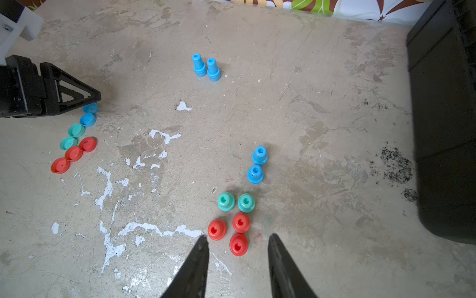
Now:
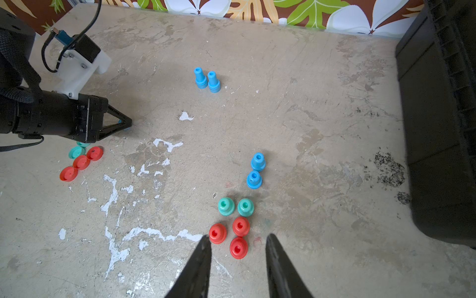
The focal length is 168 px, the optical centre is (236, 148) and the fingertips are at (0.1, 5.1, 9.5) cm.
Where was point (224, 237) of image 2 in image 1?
[224, 233]
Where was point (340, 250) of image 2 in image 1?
[344, 248]
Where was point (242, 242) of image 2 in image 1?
[242, 240]
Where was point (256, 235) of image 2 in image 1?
[257, 231]
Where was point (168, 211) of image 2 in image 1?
[165, 205]
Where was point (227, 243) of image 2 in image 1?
[227, 240]
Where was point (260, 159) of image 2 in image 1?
[262, 153]
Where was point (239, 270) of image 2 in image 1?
[238, 267]
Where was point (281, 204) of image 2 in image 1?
[283, 199]
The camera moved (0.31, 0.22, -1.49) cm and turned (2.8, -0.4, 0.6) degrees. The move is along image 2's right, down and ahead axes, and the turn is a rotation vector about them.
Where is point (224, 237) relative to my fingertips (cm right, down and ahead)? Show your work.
In image 1: (224, 233)
Lens distortion: small
Without the rotation = (224, 233) rotated by (-2.8, 0.4, -0.6) degrees = (226, 244)
Disparity in y = 244 − 237 = 7 px, too small to triangulate
Estimated depth ≈ 24.4 cm
Right of the camera ≈ -1.8 cm
Down from the camera ≈ 12.1 cm
From the fingertips = (right, down, depth) − fingertips = (-1.8, 12.1, 24.4) − (0.1, 5.1, 9.5) = (-1.9, 7.0, 14.9) cm
Between the fingers? no
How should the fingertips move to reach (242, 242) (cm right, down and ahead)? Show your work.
In image 1: (242, 240)
Lens distortion: small
Without the rotation = (242, 240) rotated by (-2.8, 0.4, -0.6) degrees = (244, 251)
Disparity in y = 251 − 242 = 9 px, too small to triangulate
Estimated depth ≈ 22.6 cm
Right of the camera ≈ 0.7 cm
Down from the camera ≈ 11.9 cm
From the fingertips = (right, down, depth) − fingertips = (0.7, 11.9, 22.6) − (0.1, 5.1, 9.5) = (0.6, 6.8, 13.1) cm
Between the fingers? no
